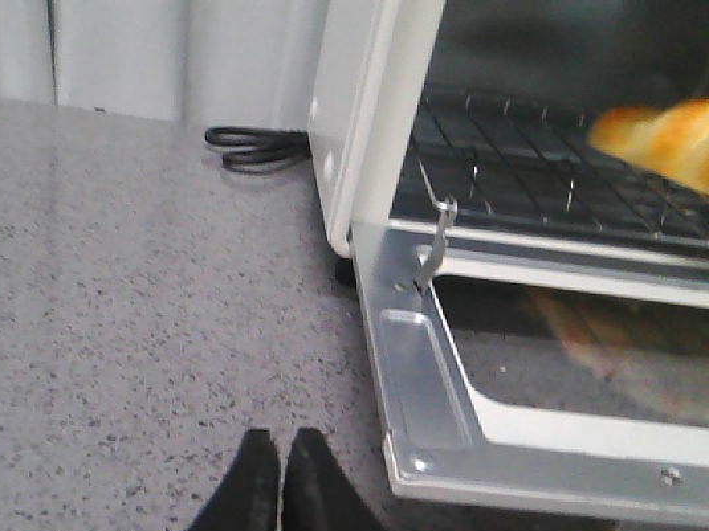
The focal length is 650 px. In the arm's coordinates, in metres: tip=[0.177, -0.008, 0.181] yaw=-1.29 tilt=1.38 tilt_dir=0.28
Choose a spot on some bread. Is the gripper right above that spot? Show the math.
Bread: at (656, 134)
Spot straight below the gripper: below the picture
Error right in the picture ≈ 0.178 m
Error up in the picture ≈ 0.223 m
Picture right, in the arm's axes = (cos(yaw), sin(yaw)) = (cos(-1.29), sin(-1.29)) = (0.277, -0.961)
Picture up, in the arm's axes = (-sin(yaw), cos(yaw)) = (0.961, 0.277)
Move = error right * picture right + error up * picture up = 0.178 * (0.277, -0.961) + 0.223 * (0.961, 0.277) = (0.264, -0.109) m
Goal = tip + move = (0.177, -0.008) + (0.264, -0.109) = (0.441, -0.117) m
Distance to move = sqrt(0.264^2 + (-0.109)^2) = 0.286 m
Lined up (within 0.02 m)? 0.286 >= 0.02, so no
